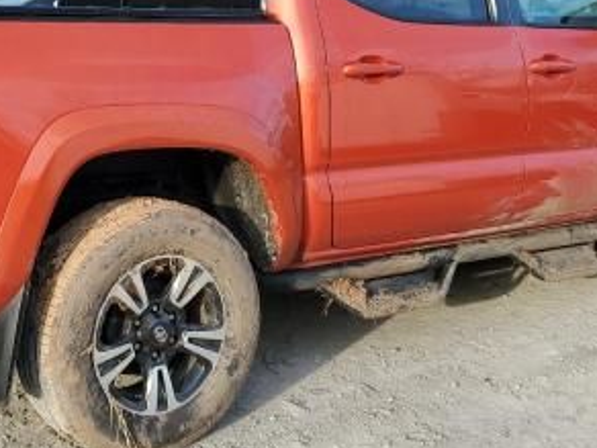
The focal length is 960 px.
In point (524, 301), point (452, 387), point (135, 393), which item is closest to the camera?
point (135, 393)

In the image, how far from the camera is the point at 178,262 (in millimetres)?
3375

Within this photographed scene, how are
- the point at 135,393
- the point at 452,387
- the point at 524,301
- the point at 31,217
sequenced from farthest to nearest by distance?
the point at 524,301 → the point at 452,387 → the point at 135,393 → the point at 31,217

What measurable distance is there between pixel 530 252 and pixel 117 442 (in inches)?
92.6

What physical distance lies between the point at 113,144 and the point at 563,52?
2294 millimetres

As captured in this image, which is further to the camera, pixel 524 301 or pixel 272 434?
pixel 524 301

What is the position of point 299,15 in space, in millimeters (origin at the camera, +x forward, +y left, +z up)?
(3510, 0, 756)

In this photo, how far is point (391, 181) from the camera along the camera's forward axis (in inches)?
150

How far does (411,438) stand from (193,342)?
3.05ft

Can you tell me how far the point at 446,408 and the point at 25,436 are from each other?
5.53 feet

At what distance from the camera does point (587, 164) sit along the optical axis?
4.62 metres

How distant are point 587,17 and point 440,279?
1.49m

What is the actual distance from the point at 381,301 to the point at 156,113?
133 cm

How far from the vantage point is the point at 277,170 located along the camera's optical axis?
11.3 ft

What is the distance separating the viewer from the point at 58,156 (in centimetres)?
293

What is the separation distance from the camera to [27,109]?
2.86 m

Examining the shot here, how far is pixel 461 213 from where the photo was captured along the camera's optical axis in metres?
4.13

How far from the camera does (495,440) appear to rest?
3725mm

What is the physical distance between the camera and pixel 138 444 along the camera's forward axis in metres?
3.31

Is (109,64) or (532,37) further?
(532,37)

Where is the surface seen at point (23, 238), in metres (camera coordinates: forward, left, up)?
(2.92, 0.86, -0.04)

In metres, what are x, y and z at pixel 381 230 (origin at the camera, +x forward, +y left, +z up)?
(3.86, -0.32, -0.02)
